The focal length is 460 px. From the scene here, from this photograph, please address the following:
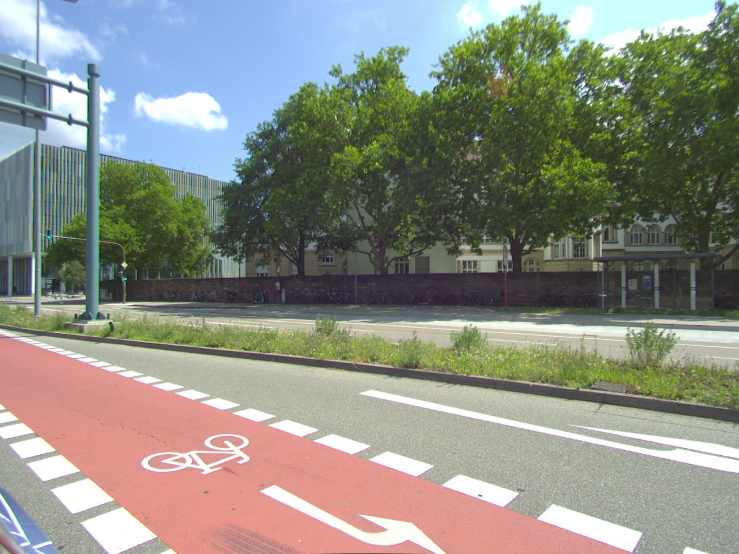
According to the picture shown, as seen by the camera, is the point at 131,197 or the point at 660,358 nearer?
the point at 660,358

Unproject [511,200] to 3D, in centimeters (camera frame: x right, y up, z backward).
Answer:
(805, 422, -2598)

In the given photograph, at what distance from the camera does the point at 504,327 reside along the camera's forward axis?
18475 mm

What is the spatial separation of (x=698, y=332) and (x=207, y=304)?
38309mm

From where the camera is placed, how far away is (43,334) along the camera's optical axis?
13193 mm

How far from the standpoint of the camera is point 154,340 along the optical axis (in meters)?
10.7

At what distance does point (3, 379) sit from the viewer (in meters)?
7.23

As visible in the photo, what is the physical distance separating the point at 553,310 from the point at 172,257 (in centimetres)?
4888

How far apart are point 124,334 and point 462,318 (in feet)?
49.5

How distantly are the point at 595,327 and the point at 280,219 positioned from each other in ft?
77.5

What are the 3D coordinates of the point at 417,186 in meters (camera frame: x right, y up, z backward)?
(2.74, 5.01, -26.19)

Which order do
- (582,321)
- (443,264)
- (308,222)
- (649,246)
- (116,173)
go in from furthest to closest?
(649,246) > (116,173) > (443,264) > (308,222) > (582,321)

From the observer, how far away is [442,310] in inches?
1088

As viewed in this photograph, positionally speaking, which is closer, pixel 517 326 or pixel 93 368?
pixel 93 368

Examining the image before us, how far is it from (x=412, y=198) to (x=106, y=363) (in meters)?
21.4

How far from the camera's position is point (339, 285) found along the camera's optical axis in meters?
36.1

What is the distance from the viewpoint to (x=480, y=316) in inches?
851

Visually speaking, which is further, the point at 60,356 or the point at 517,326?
the point at 517,326

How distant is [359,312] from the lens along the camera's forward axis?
27.2 metres

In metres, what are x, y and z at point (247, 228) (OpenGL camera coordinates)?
(-8.99, 3.47, -34.00)

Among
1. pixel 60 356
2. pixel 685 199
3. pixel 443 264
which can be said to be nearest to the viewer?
pixel 60 356

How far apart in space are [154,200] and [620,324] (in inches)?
1867

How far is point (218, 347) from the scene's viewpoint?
9486 millimetres
